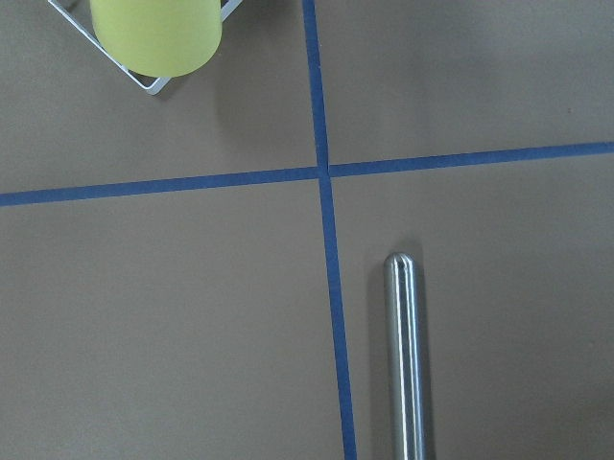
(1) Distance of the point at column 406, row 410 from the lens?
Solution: 0.346 m
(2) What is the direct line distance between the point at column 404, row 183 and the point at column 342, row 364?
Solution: 0.154 m
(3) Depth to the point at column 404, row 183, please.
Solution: 0.360 m
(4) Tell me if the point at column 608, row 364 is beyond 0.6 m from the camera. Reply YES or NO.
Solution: NO
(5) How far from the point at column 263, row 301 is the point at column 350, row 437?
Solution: 0.130 m
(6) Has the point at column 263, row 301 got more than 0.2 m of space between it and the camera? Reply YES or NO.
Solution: YES
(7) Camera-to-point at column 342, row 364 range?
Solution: 0.358 m
